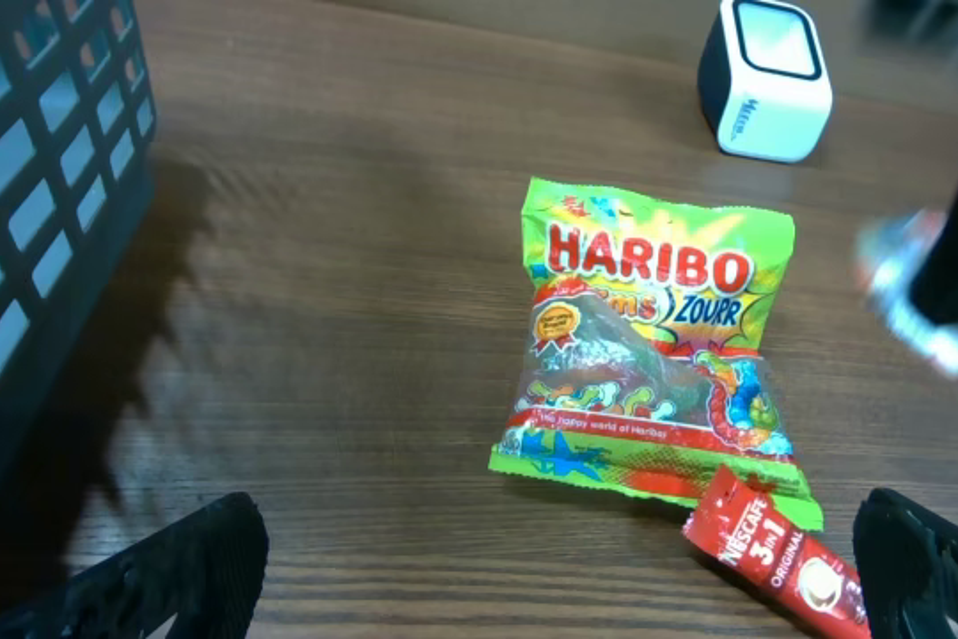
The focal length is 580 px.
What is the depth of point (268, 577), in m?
0.20
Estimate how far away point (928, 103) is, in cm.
64.7
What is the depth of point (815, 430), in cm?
29.6
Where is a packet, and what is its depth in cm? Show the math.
Position in the image: (737, 529)
Edge pixels: (765, 594), (807, 534)
Size in the image = √((807 - 765)² + (594 - 534)²) = 73 px
True size ≈ 2.8 cm
Distance from the camera = focal length × true size / size in the image = 580 × 2.8 / 73 = 22.2 cm
